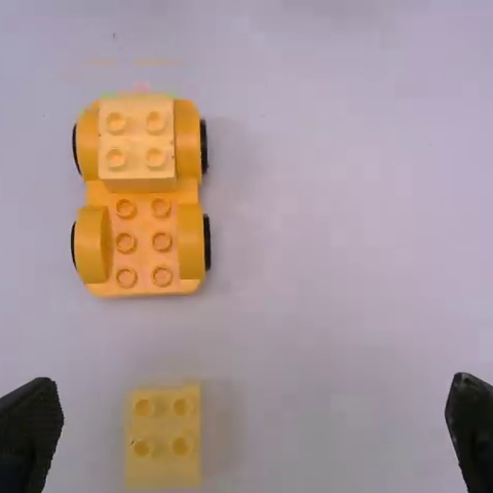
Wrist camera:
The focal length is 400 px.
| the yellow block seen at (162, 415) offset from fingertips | left 39mm, then down 67mm, then forward 55mm |
